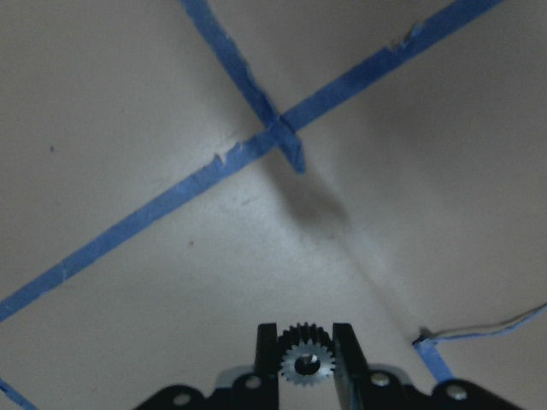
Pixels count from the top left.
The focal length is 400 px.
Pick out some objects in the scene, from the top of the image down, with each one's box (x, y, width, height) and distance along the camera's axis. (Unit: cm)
blue tape strip: [282, 0, 221, 132]; 15.3 cm
blue tape strip: [180, 0, 125, 173]; 15.9 cm
blue tape strip: [0, 132, 279, 190]; 18.1 cm
blue tape strip: [414, 339, 40, 44]; 22.3 cm

